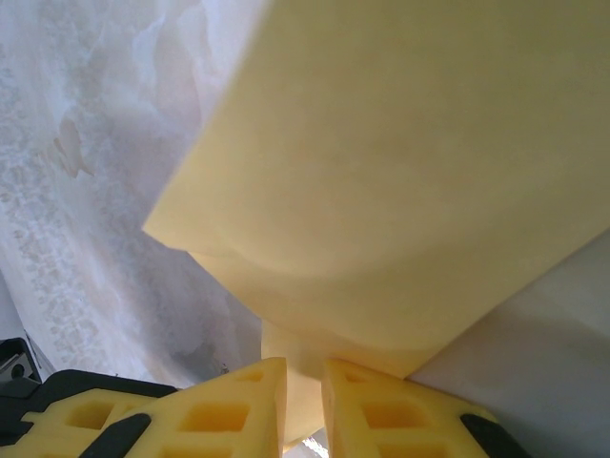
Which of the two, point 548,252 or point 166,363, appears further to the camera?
point 166,363

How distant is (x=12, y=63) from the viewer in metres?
0.19

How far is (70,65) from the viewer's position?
0.468ft

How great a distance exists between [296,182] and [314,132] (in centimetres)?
1.1

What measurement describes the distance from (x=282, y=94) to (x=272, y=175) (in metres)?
0.02

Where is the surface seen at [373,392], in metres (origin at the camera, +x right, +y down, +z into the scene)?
(0.013, 0.030, 0.071)

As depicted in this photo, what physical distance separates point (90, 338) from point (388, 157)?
285 mm

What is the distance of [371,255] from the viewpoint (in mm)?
72

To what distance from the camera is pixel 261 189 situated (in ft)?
0.28

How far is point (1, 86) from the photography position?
0.726 feet

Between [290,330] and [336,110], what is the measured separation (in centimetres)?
5.7

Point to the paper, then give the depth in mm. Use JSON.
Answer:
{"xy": [400, 172], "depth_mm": 63}

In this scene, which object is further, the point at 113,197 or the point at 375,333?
the point at 113,197

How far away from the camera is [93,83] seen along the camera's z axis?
13.3 centimetres

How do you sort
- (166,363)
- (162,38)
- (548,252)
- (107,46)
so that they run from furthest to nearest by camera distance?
(166,363), (107,46), (162,38), (548,252)

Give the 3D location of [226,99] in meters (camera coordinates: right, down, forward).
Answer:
(-0.018, -0.031, 0.086)

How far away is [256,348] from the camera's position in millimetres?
114

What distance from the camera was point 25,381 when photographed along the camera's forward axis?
11.1cm
